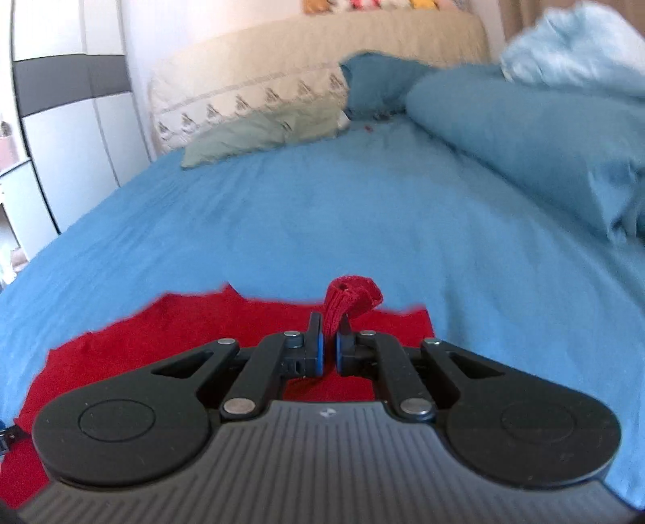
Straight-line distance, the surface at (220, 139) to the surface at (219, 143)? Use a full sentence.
The surface at (220, 139) and the surface at (219, 143) are 1.7 cm apart.
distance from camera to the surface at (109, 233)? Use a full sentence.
The distance between the lens and the surface at (109, 233) is 56.0 cm.
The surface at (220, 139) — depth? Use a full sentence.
In camera coordinates, the surface at (220, 139) has a depth of 98.6 cm.
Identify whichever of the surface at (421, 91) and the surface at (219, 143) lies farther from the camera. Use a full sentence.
Comparing the surface at (219, 143) and the surface at (421, 91), the more distant object is the surface at (219, 143).
